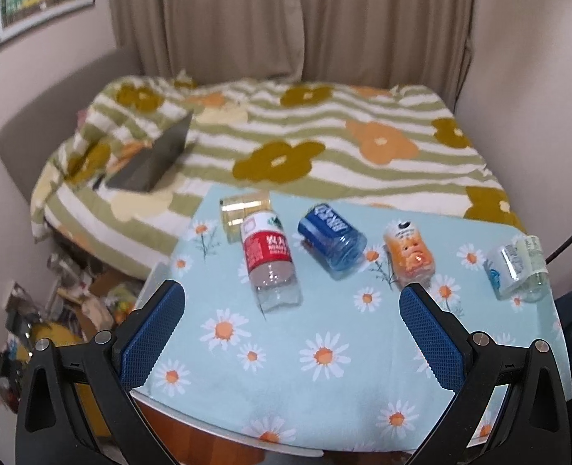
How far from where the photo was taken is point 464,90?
1.043 meters

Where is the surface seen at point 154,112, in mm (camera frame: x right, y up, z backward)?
(-609, 529, -967)

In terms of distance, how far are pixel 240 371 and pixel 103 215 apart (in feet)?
2.511

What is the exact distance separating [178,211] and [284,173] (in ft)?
1.124

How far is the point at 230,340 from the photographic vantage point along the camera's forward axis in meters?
0.313

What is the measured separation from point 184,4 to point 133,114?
2.700 ft

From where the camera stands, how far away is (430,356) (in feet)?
0.263

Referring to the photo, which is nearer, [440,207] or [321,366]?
[321,366]

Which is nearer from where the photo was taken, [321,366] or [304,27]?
[321,366]

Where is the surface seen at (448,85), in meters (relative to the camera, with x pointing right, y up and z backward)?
(0.970, 0.857, -1.114)

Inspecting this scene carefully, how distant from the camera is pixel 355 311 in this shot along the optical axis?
33.2cm

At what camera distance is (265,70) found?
128.1 cm

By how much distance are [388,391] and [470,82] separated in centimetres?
151.5

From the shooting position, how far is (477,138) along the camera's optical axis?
99.9 cm

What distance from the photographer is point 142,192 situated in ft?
2.504

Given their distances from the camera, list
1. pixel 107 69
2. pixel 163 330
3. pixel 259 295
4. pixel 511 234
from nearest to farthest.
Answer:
pixel 163 330
pixel 259 295
pixel 511 234
pixel 107 69

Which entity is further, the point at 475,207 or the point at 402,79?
the point at 402,79

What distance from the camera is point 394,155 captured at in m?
0.840

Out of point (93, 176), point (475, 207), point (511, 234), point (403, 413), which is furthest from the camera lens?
point (93, 176)

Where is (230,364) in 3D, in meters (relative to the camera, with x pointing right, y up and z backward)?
(-0.072, -0.170, -0.292)

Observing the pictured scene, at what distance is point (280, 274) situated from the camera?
1.045ft

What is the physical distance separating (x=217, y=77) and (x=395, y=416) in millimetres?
1789

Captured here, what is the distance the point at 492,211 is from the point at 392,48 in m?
1.213
